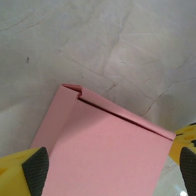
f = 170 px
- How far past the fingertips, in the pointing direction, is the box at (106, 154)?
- I'd say 1.9cm.
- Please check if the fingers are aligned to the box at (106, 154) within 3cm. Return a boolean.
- True
